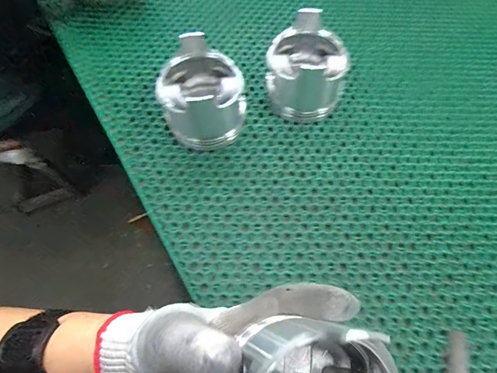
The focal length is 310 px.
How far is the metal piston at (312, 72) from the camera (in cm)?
35.3
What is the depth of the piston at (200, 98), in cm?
33.6
